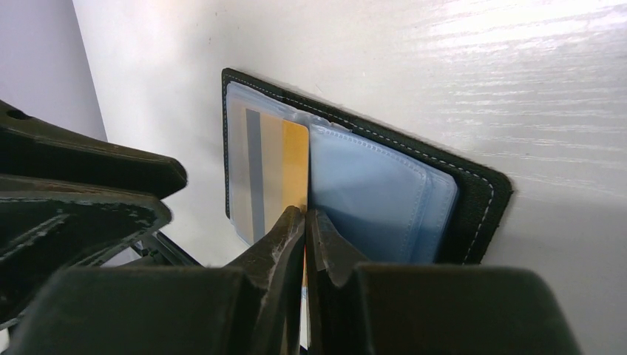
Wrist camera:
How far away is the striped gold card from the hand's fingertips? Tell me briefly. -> approx 1.7 inches
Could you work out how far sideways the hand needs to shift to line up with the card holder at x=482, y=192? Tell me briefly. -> Roughly 2.1 inches to the right.
